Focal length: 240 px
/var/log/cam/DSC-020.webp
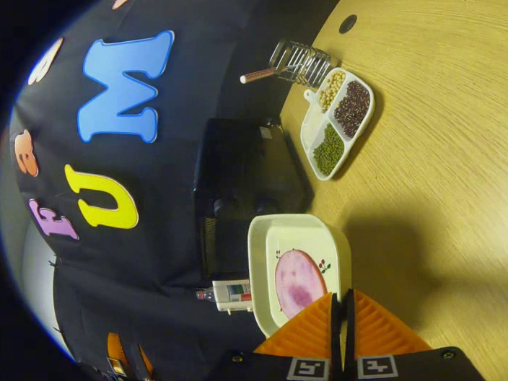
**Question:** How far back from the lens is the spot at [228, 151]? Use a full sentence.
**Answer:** In this image, the depth of the spot at [228, 151] is roughly 38.4 cm.

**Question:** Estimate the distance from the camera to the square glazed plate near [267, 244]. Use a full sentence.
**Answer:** The range from the camera to the square glazed plate near [267, 244] is 25.4 cm.

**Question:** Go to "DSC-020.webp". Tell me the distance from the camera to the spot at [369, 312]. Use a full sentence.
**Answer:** From the lens, the spot at [369, 312] is about 9.3 cm away.

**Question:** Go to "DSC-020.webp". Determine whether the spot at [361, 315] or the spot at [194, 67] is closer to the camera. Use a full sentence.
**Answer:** Between the spot at [361, 315] and the spot at [194, 67], the one more in the foreground is the spot at [361, 315].

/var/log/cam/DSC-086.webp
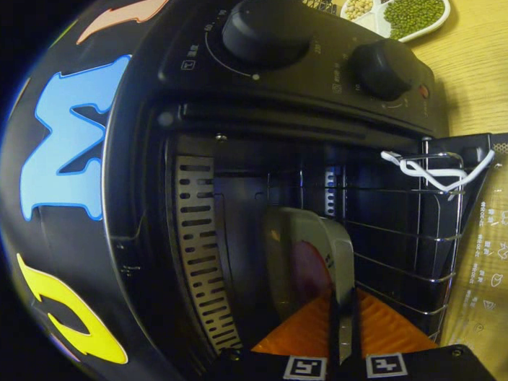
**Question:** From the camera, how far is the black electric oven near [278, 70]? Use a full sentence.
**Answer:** The black electric oven near [278, 70] appears at a camera distance of 7.6 cm.

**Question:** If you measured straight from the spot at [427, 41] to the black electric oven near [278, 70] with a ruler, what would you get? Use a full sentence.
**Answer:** The actual distance between the spot at [427, 41] and the black electric oven near [278, 70] is close to 16.3 cm.

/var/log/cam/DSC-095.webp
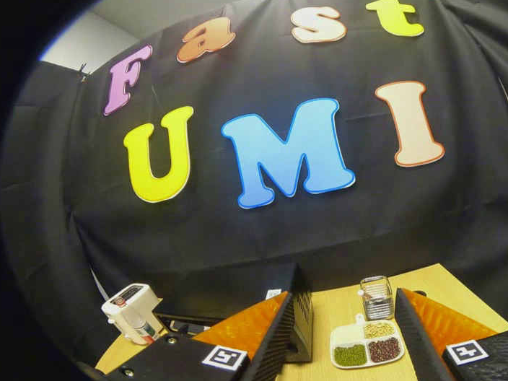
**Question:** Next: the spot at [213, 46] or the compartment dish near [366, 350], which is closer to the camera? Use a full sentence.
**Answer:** Comparing the spot at [213, 46] and the compartment dish near [366, 350], the smaller distance from the camera belongs to the compartment dish near [366, 350].

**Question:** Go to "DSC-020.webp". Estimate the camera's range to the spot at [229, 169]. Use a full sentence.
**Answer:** The distance between the lens and the spot at [229, 169] is 34.8 cm.

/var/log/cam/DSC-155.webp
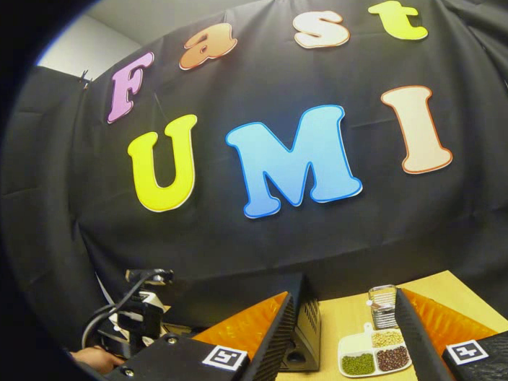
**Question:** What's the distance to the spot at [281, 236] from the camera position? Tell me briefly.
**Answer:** The depth of the spot at [281, 236] is 64.8 cm.

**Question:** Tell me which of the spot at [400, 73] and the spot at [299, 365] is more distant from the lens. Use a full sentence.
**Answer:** Of the pair the spot at [400, 73] and the spot at [299, 365], the one farther out is the spot at [400, 73].

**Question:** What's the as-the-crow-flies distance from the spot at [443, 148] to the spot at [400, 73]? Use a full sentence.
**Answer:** The actual distance between the spot at [443, 148] and the spot at [400, 73] is close to 29.4 cm.

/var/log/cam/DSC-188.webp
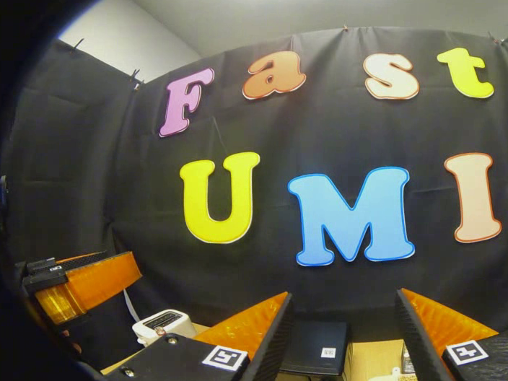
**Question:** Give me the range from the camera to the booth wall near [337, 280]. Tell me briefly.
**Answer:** The depth of the booth wall near [337, 280] is 58.4 cm.

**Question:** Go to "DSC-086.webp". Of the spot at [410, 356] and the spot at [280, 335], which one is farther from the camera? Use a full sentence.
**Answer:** Comparing how far the spot at [280, 335] and the spot at [410, 356] are from the camera, the farther is the spot at [280, 335].

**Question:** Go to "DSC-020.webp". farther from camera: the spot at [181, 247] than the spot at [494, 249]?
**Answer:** yes

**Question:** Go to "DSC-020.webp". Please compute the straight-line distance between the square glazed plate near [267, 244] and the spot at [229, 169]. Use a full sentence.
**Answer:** The segment joining the square glazed plate near [267, 244] and the spot at [229, 169] has a length of 15.0 cm.

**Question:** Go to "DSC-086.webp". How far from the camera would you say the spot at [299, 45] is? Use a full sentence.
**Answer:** The distance between the lens and the spot at [299, 45] is 6.9 cm.

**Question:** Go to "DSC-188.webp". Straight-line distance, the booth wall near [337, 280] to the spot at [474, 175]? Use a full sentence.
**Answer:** A straight line from the booth wall near [337, 280] to the spot at [474, 175] would be 54.1 cm long.

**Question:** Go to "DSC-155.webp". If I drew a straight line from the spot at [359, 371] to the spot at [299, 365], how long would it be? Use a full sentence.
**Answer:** The distance separating the spot at [359, 371] and the spot at [299, 365] is roughly 12.0 cm.

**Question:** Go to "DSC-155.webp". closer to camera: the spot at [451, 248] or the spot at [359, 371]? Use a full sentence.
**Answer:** The nearer to the camera, of the spot at [451, 248] and the spot at [359, 371], is the spot at [359, 371].

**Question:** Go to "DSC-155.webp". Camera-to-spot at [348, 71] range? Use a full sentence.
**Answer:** The estimated depth of the spot at [348, 71] from the camera is 55.4 cm.

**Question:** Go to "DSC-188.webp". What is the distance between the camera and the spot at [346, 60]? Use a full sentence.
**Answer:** The spot at [346, 60] appears at a camera distance of 64.0 cm.

